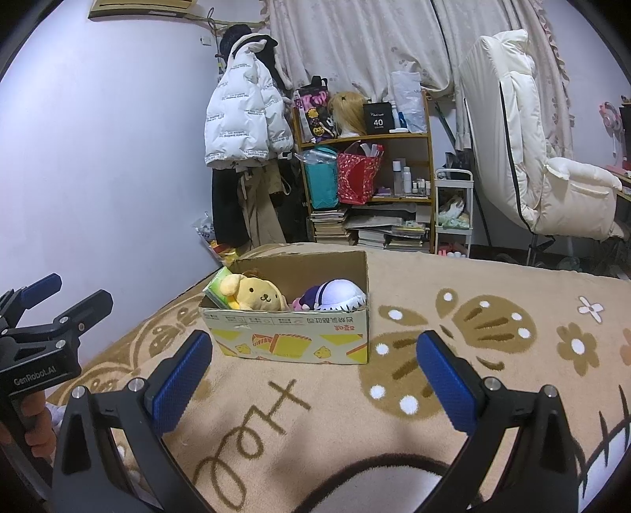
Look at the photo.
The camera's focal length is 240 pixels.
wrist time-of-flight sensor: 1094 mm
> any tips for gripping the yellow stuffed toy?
It's soft, so close gently around its body and lift it straight up clear of the cardboard sides.
> How far is the blanket seen at (492, 336) from me, looking through this camera? (in m)
0.303 m
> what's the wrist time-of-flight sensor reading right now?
The wrist time-of-flight sensor reads 1094 mm.
> Depth to the yellow dog plush seen at (258, 296), please. (in m)
0.338 m
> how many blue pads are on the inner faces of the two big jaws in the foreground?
two, one per jaw
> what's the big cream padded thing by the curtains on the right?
It's a padded office-style chair with armrests.
